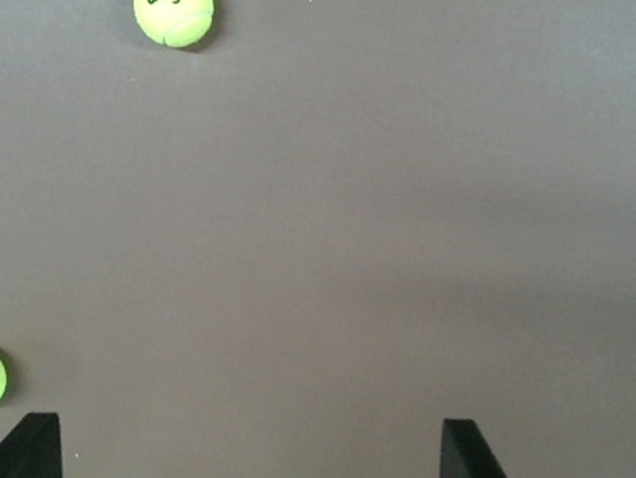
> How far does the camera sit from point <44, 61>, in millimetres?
600 millimetres
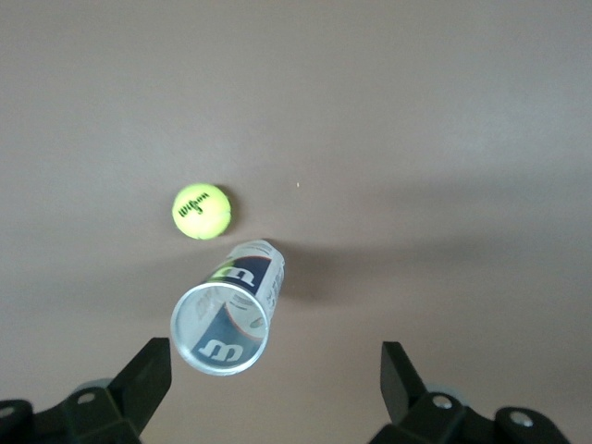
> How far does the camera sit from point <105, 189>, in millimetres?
479 millimetres
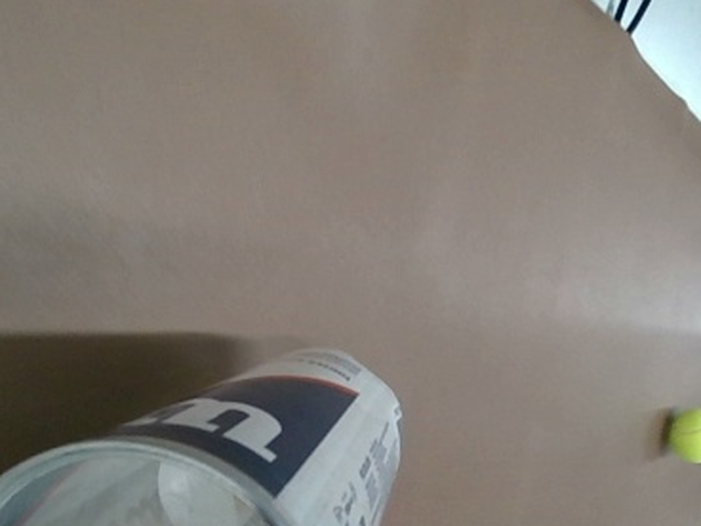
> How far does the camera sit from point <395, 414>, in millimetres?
255 millimetres
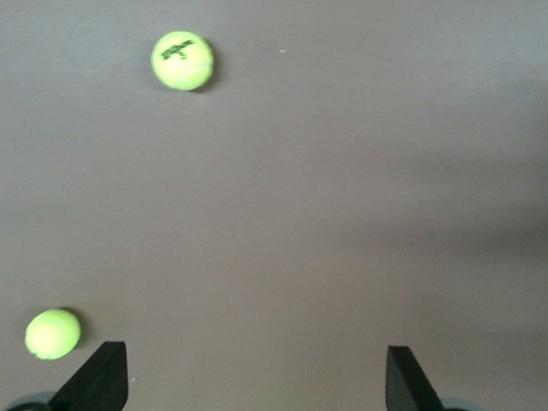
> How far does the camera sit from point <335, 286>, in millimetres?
641 millimetres
